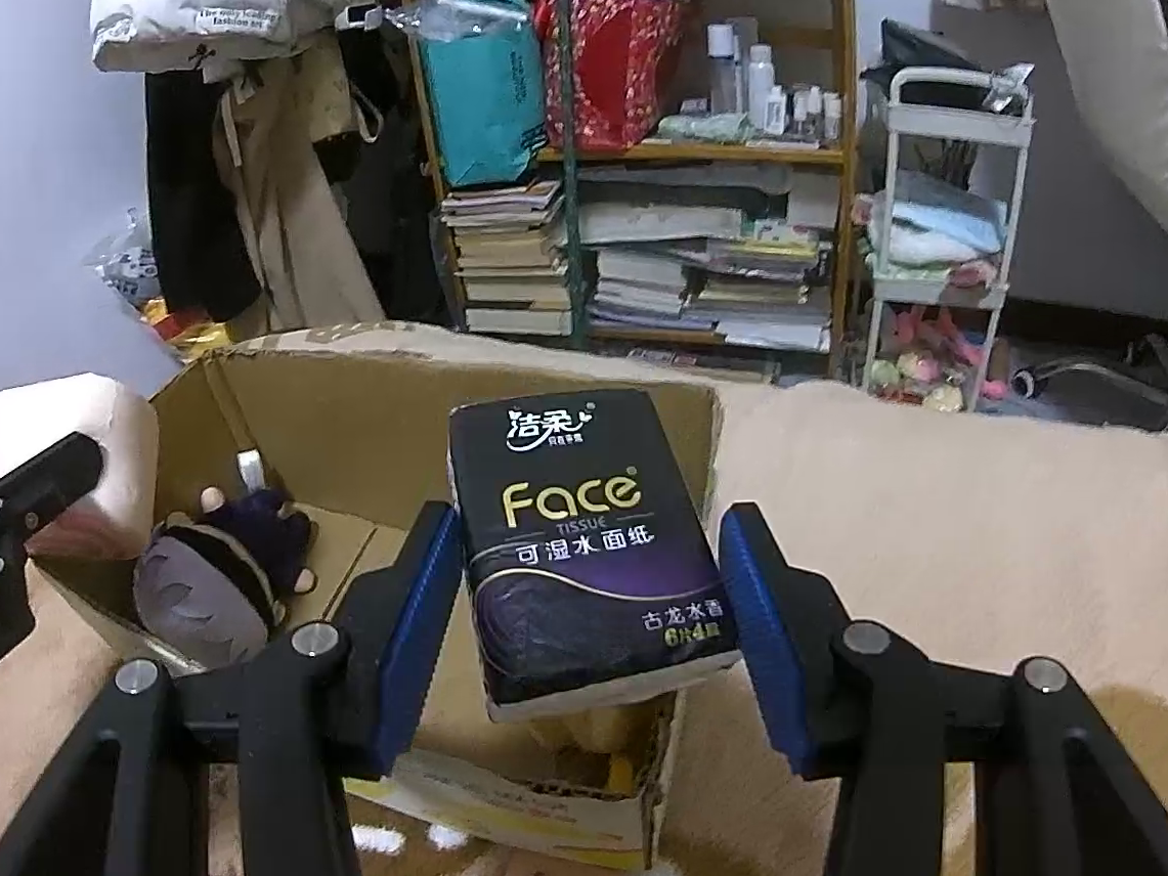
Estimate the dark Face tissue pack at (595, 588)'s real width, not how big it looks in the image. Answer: 4.4 cm
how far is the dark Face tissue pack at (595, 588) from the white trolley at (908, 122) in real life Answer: 73.6 cm
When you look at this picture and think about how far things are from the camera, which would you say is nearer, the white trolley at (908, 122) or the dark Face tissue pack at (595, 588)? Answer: the dark Face tissue pack
